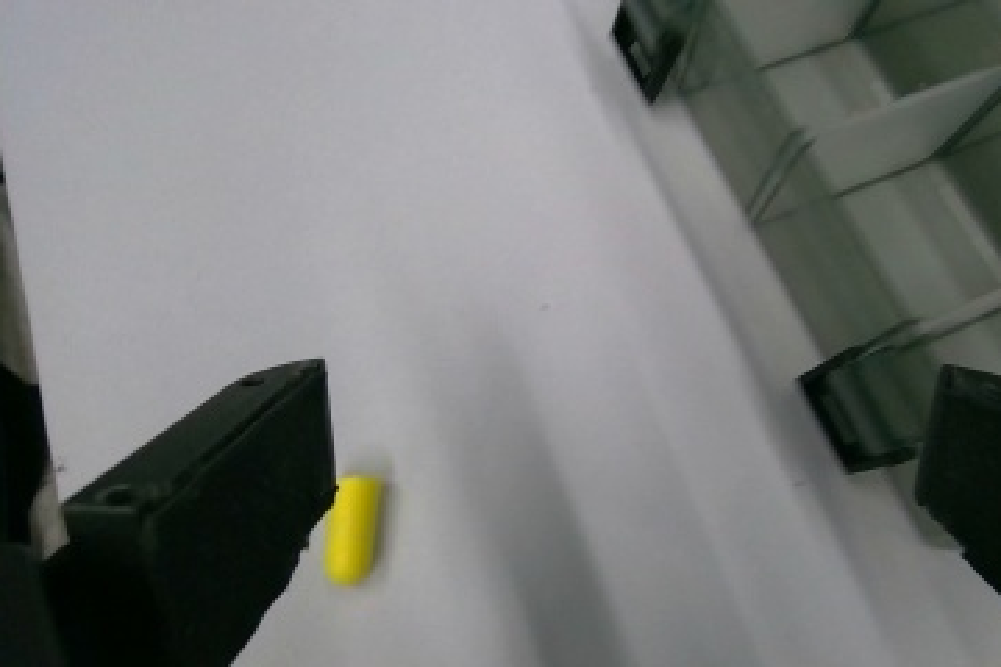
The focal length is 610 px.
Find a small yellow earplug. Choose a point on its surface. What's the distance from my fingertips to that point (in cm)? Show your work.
Where the fingertips would meet: pixel (611, 368), depth ≈ 11.2 cm
Small yellow earplug: pixel (354, 515), depth ≈ 14.0 cm
Ahead = object depth - fingertip depth = 14.0 - 11.2 = 2.8 cm
Right of the fingertips ≈ -5.7 cm
Down from the fingertips ≈ 3.6 cm
Straight-line distance = √(ahead² + right² + down²) = √(2.8² + (-5.7)² + 3.6²) = 7.3 cm
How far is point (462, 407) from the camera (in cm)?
15.8
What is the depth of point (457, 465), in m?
0.15
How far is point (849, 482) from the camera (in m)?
0.15
